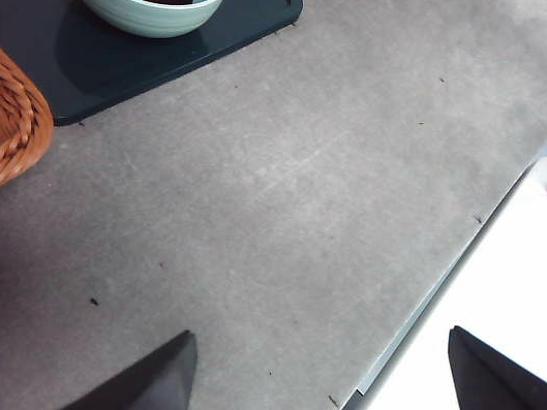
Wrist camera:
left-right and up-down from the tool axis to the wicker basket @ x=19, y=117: 15.4 centimetres left / 4.1 centimetres up
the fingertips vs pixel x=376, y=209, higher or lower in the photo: lower
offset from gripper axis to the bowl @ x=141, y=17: 12.1 centimetres left / 9.3 centimetres up
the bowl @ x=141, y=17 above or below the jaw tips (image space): above
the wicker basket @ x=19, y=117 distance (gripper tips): 20.9 centimetres
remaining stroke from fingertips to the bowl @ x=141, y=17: 23.3 centimetres
